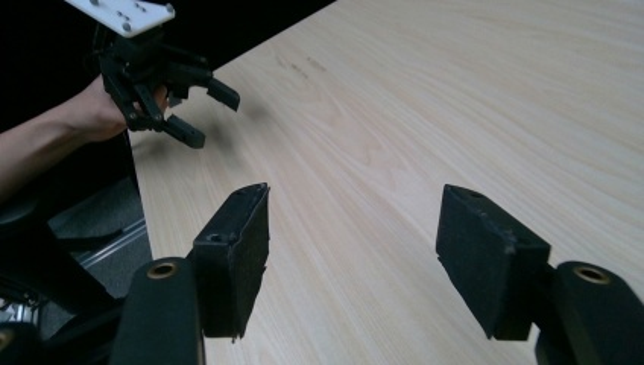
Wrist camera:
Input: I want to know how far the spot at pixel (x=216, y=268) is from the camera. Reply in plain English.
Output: Along the camera's viewing axis, the spot at pixel (x=216, y=268) is 69 millimeters out.
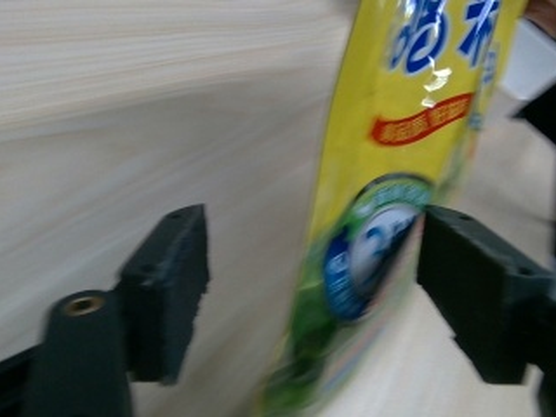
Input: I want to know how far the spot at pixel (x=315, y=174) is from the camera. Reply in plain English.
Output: Along the camera's viewing axis, the spot at pixel (x=315, y=174) is 239 millimeters out.
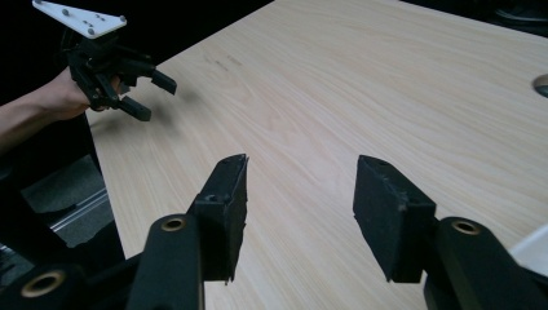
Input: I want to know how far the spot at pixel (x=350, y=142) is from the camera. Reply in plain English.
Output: Along the camera's viewing axis, the spot at pixel (x=350, y=142) is 346 millimeters out.
